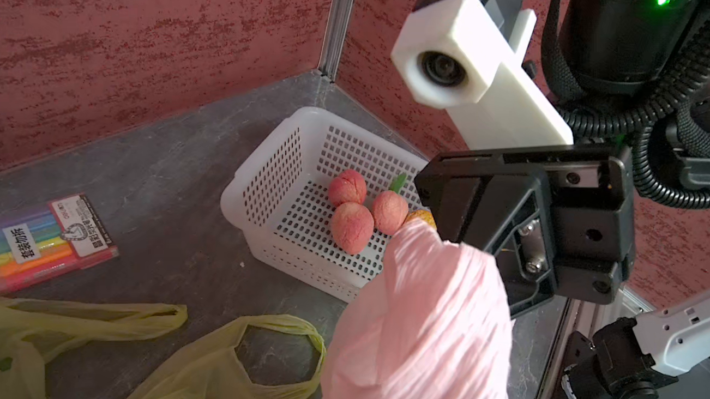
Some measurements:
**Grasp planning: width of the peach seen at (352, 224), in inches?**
2.4 inches

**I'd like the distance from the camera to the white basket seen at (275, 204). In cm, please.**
55.1 centimeters

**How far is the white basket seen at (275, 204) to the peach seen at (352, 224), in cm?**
12.2 centimeters

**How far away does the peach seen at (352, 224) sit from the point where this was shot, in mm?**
527 millimeters

